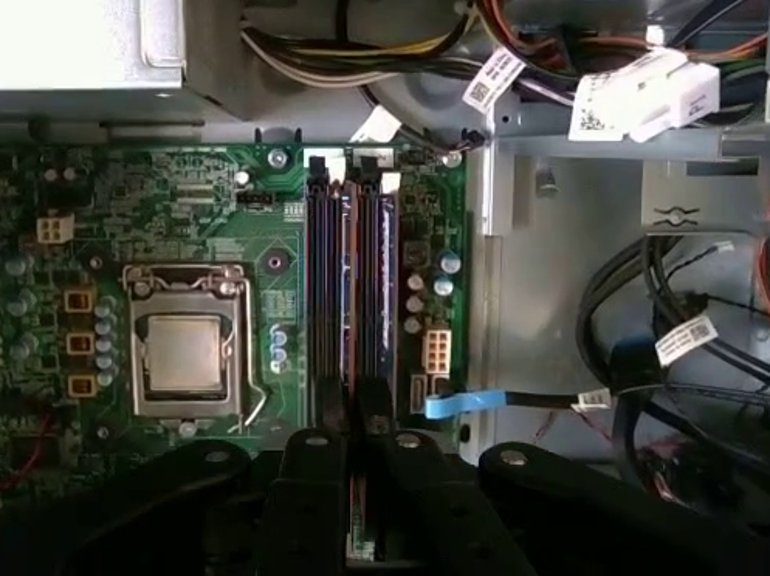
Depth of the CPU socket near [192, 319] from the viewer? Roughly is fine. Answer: 26 cm
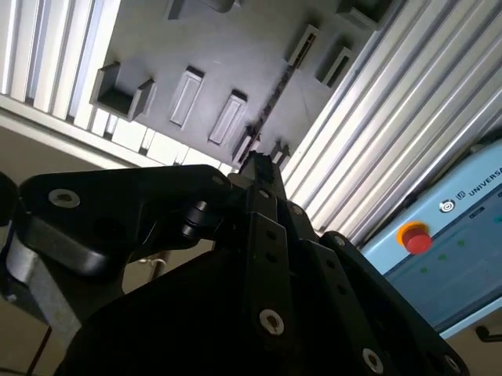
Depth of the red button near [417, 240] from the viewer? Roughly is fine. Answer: 34 cm
